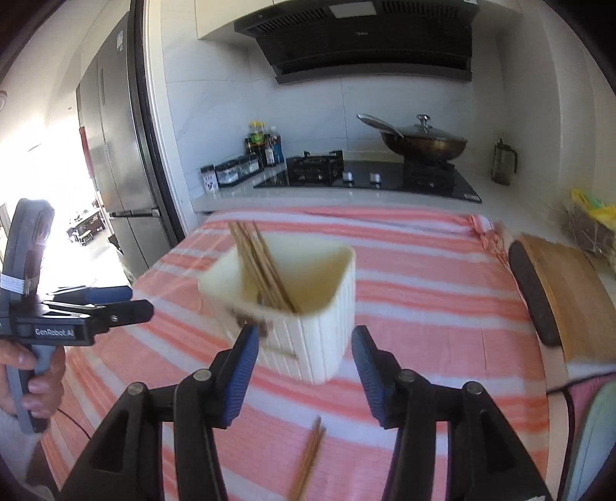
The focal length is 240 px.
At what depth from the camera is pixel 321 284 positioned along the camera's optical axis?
1.010 ft

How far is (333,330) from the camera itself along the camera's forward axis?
0.723 feet

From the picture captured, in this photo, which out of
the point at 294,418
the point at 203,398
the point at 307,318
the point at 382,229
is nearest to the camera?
the point at 203,398

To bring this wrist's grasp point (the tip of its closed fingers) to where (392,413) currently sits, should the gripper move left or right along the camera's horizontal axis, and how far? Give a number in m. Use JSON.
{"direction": "right", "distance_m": 0.028}

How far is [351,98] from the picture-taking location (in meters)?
0.867

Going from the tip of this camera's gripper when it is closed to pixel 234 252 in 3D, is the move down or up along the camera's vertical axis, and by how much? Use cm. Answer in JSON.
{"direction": "up", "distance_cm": 5.5}

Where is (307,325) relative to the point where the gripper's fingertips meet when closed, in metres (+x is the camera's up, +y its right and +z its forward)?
(-0.013, 0.002, 0.067)

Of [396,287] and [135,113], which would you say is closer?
[396,287]

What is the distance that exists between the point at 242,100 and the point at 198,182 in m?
0.516

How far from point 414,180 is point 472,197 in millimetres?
202

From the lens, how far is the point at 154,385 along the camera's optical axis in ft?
0.866

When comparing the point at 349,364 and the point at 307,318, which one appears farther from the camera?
the point at 349,364

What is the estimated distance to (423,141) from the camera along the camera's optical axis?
55.6 centimetres

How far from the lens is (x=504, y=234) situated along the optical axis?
0.397 meters

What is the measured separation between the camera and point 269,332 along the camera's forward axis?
22.3 centimetres

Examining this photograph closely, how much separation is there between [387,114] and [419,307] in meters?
0.927

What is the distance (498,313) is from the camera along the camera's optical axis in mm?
278

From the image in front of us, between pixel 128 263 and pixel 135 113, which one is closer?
pixel 135 113

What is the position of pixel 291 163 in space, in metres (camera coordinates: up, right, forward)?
(0.393, -0.048, 0.847)

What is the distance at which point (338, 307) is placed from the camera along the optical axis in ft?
0.716

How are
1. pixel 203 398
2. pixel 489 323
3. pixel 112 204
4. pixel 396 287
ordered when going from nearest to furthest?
pixel 203 398
pixel 489 323
pixel 396 287
pixel 112 204

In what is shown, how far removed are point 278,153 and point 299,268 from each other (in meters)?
0.986

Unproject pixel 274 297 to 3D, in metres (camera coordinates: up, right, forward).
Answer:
(-0.040, -0.037, 0.296)

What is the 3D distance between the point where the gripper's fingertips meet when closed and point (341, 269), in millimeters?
157

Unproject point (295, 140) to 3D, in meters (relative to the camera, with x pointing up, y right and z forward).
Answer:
(0.647, -0.044, 1.092)

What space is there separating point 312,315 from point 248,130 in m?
1.159

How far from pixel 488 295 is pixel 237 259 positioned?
412mm
